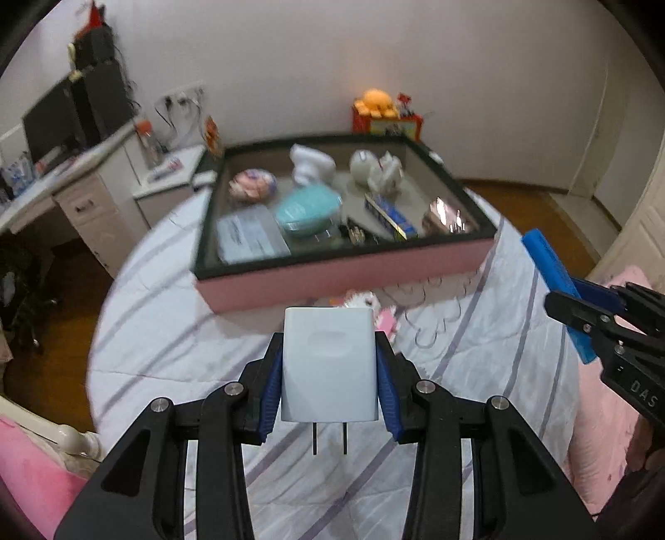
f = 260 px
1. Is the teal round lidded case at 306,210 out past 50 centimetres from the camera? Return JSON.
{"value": false}
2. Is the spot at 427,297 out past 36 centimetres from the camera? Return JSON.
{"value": false}
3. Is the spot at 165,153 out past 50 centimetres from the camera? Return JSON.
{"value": true}
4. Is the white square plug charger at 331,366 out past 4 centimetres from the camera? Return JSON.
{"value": true}
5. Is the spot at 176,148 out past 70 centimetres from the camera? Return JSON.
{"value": true}
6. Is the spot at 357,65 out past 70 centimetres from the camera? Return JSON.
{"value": true}
